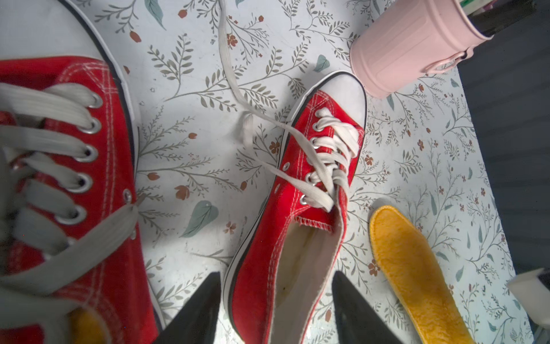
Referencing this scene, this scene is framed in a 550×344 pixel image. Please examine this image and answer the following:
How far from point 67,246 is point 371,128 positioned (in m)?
0.305

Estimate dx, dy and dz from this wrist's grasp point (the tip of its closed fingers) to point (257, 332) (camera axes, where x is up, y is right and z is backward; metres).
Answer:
(-0.038, -0.010, -0.018)

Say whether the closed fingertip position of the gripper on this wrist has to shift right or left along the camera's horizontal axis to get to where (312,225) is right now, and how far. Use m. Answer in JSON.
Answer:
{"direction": "right", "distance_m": 0.029}

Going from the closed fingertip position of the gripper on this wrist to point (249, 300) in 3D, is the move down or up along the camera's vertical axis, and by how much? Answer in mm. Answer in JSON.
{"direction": "down", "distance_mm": 25}

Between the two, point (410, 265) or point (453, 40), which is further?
point (410, 265)

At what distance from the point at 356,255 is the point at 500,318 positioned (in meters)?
0.343

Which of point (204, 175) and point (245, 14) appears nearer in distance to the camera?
point (204, 175)

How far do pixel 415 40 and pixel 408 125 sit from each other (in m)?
0.136

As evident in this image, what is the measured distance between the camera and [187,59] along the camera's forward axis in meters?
0.179

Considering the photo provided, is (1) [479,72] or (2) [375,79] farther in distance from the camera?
(1) [479,72]

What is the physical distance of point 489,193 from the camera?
388mm

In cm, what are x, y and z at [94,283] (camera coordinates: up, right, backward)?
(-4.3, -7.4, -7.9)

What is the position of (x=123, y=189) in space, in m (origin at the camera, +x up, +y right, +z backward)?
(-0.009, -0.083, -0.106)

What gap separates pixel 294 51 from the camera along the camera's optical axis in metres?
0.234

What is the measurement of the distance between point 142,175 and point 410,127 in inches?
14.46

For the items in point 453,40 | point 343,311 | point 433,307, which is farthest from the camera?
point 433,307

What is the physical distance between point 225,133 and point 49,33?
115mm

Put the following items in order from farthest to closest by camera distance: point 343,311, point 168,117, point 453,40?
point 453,40, point 168,117, point 343,311

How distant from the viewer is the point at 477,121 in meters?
0.446

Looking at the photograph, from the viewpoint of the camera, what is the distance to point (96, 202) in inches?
3.67

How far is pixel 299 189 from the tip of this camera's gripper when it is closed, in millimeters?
58

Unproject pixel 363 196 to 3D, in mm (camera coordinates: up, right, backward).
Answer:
(-29, 112, -244)

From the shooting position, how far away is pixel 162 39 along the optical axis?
17.2 centimetres

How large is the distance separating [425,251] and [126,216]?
321 millimetres

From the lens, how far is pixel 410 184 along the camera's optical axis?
287 mm

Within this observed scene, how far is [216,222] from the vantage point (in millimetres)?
167

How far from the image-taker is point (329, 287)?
0.204 metres
